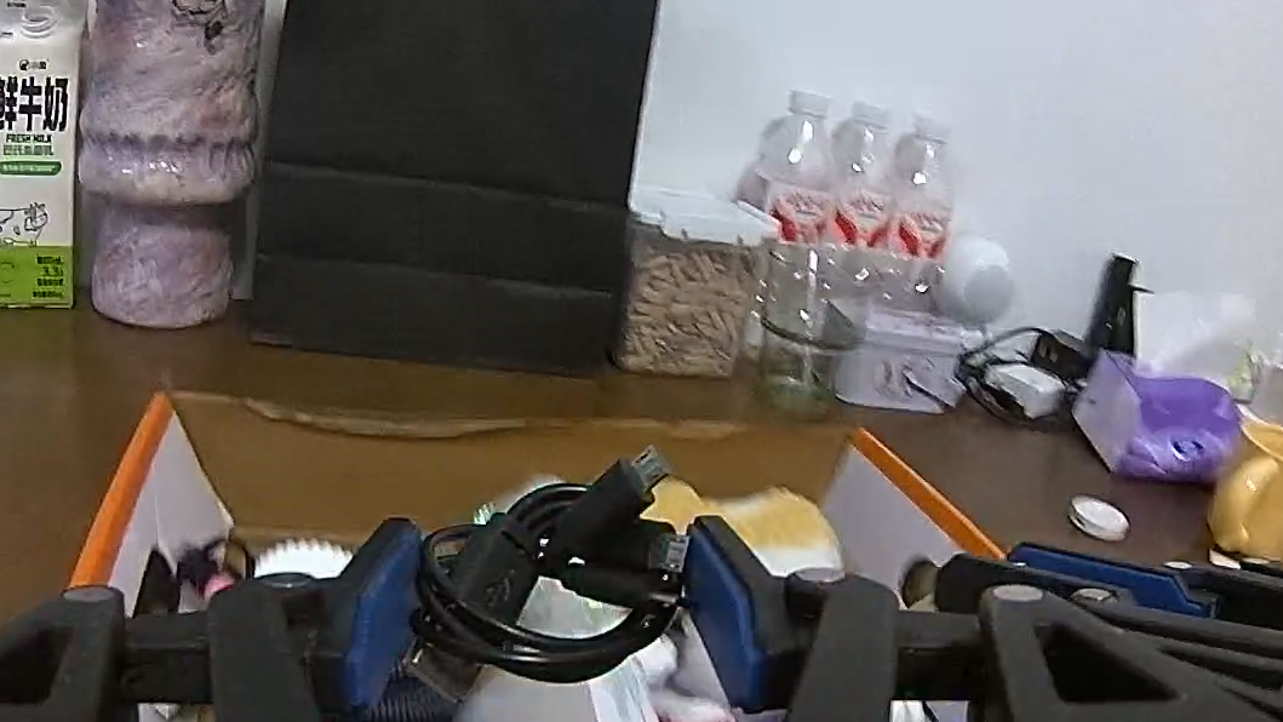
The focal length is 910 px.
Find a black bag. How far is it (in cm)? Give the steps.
Location: (465, 49)
Edge pixels: (282, 46), (642, 92)
Size in pixels = sqrt((642 - 282)**2 + (92 - 46)**2) = 363 px
True size ~ 25.3 cm
Depth = focal length * true size / size in pixels = 910 * 25.3 / 363 = 63.4 cm
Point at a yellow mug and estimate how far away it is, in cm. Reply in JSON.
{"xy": [1279, 486], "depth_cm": 47.2}
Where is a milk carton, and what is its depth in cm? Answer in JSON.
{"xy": [34, 43], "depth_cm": 56.4}
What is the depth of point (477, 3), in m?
0.59
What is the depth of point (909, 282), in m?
0.76
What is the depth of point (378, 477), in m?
0.40
